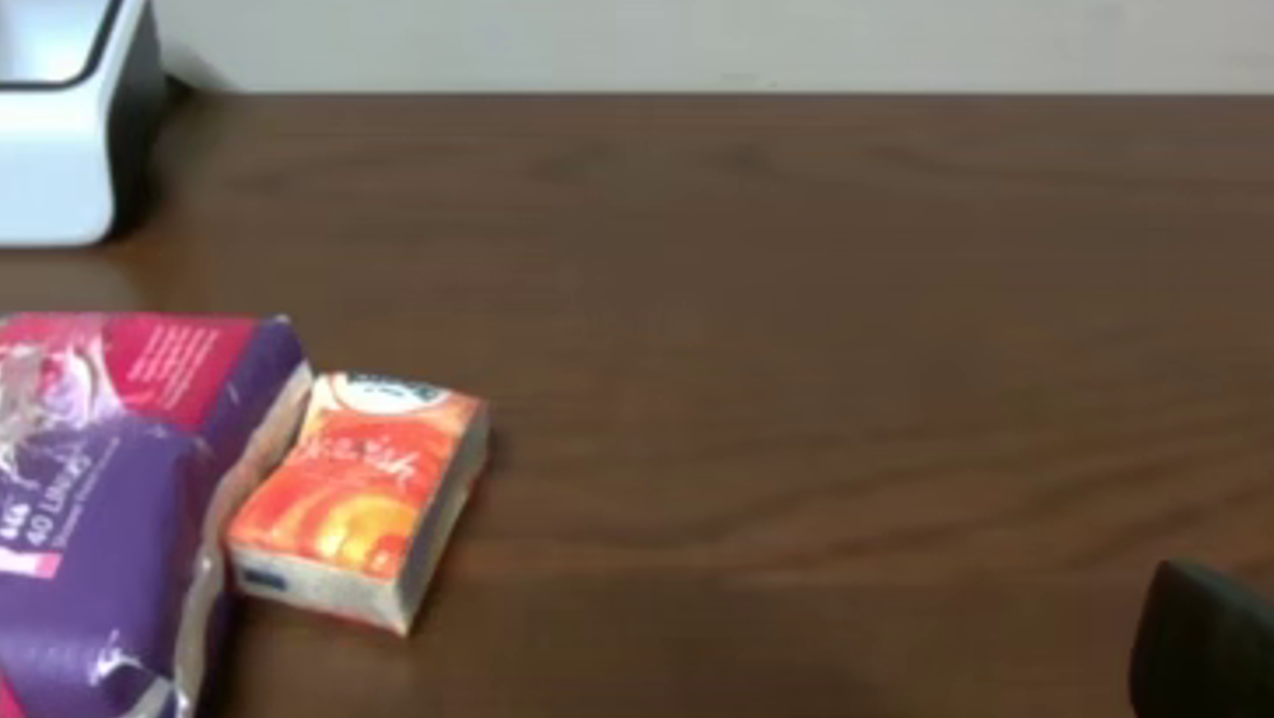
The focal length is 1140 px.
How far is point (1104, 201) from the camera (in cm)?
49.3
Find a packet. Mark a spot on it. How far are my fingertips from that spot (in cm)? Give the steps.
Where the fingertips would meet: at (540, 682), depth ≈ 9.5 cm
Packet: at (348, 520), depth ≈ 29.1 cm
Ahead = object depth - fingertip depth = 29.1 - 9.5 = 19.6 cm
Right of the fingertips ≈ -5.0 cm
Down from the fingertips ≈ 3.0 cm
Straight-line distance = √(ahead² + right² + down²) = √(19.6² + (-5.0)² + 3.0²) = 20.4 cm
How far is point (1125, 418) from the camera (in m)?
0.370
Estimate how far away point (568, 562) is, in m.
0.318
